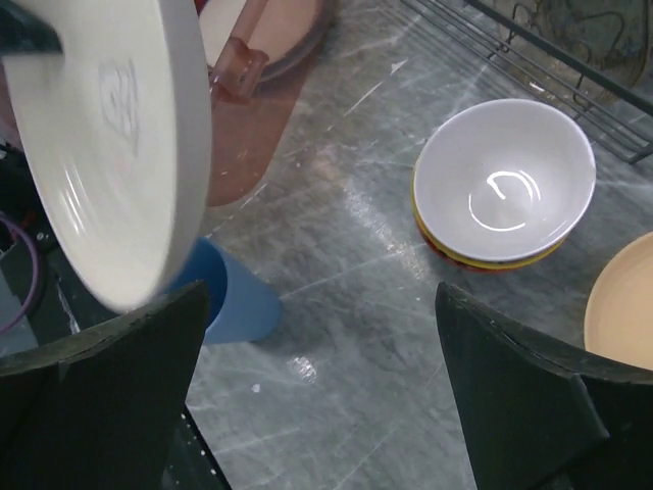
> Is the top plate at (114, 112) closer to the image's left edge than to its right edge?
yes
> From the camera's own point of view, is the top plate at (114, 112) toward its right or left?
left
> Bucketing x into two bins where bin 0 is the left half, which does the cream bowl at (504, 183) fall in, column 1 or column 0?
column 1
